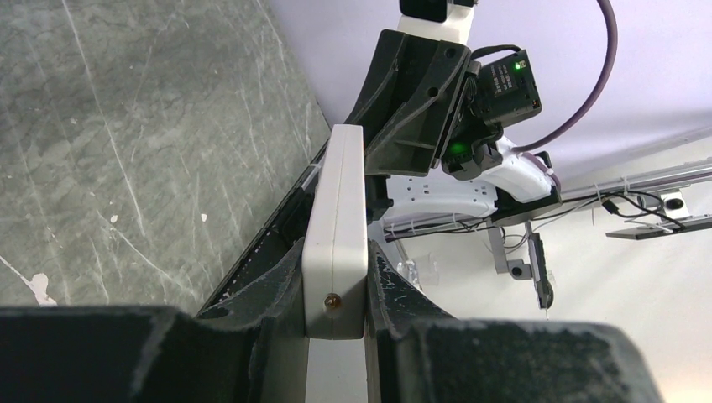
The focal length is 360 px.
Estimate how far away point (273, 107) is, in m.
0.624
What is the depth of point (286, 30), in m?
0.756
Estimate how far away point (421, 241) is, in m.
1.063
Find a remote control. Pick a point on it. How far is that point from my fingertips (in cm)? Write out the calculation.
Where the fingertips would meet: at (340, 246), depth ≈ 14.9 cm
Remote control: at (340, 218), depth ≈ 11.9 cm
Ahead = object depth − fingertip depth = 11.9 − 14.9 = -3.0 cm
Right of the fingertips ≈ 0.1 cm
Down from the fingertips ≈ -1.3 cm
Total distance = √(ahead² + right² + down²) = √((-3.0)² + 0.1² + (-1.3)²) = 3.3 cm
